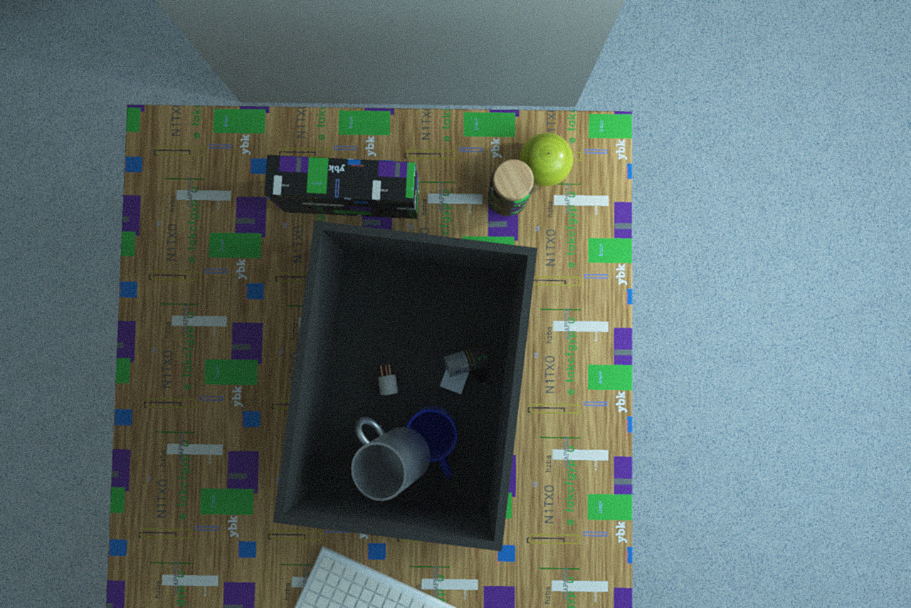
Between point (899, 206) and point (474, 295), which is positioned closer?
point (474, 295)

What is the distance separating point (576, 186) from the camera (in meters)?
1.343

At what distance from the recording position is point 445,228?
4.391ft

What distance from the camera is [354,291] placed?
1.329 m

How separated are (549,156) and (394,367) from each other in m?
0.405

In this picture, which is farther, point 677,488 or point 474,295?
point 677,488

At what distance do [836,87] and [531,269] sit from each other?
1.389 metres

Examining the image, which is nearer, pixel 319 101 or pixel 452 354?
pixel 452 354

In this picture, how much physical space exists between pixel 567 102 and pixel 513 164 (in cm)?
91.7

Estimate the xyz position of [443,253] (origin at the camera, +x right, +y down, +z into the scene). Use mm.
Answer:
(-18, -73, 1201)

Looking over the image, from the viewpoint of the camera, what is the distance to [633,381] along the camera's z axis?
6.699 ft

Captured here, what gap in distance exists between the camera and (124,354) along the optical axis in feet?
4.347

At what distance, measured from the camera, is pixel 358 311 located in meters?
1.326

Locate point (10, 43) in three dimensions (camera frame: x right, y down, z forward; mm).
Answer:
(-1117, -655, 2102)

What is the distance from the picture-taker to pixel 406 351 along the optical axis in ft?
4.337

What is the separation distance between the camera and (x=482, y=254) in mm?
1163

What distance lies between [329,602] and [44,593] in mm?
1099

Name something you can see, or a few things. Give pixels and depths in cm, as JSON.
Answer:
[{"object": "battery", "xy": [465, 361], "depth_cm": 125.8}, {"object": "mug", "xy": [383, 464], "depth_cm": 121.9}]
